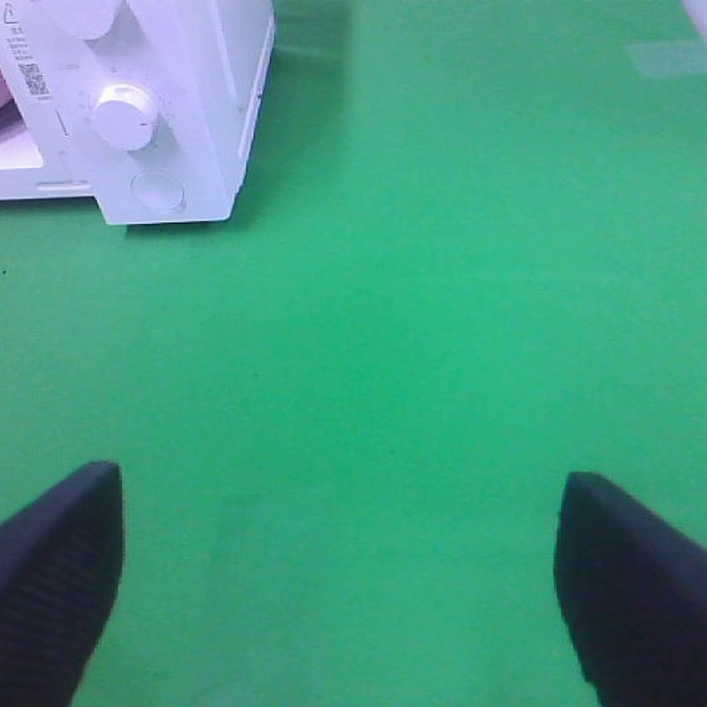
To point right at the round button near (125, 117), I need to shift twelve centimetres left and three centimetres up.
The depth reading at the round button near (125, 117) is forty-four centimetres.
